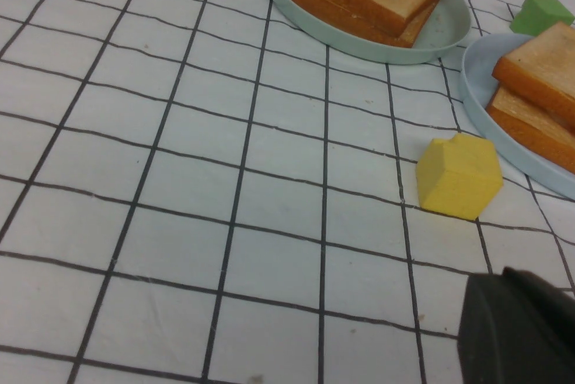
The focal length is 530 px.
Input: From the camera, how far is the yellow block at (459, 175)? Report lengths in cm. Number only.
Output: 30
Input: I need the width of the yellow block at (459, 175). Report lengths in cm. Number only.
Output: 5
